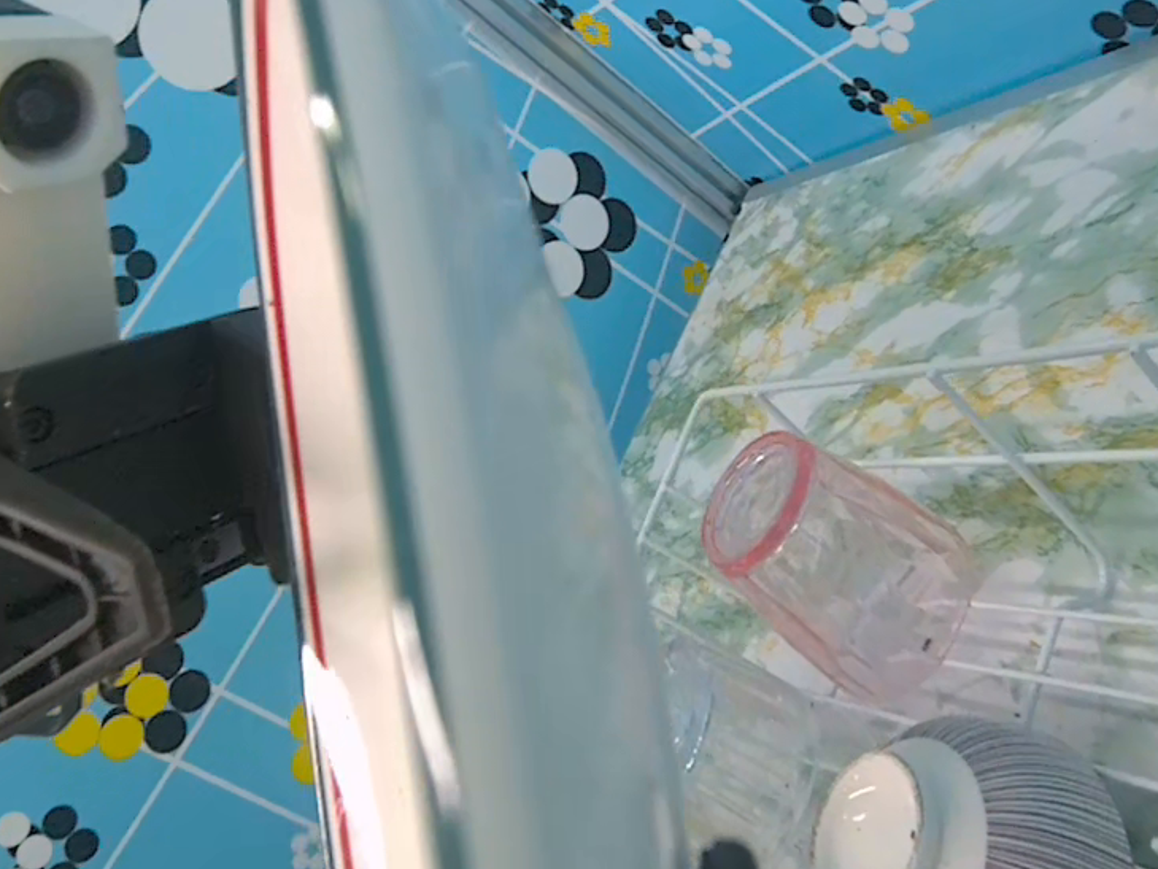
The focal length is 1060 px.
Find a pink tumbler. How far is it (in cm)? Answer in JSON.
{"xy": [836, 555], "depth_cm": 42.4}
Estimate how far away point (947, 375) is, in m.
0.536
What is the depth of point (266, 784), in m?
0.791
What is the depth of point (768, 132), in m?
0.906
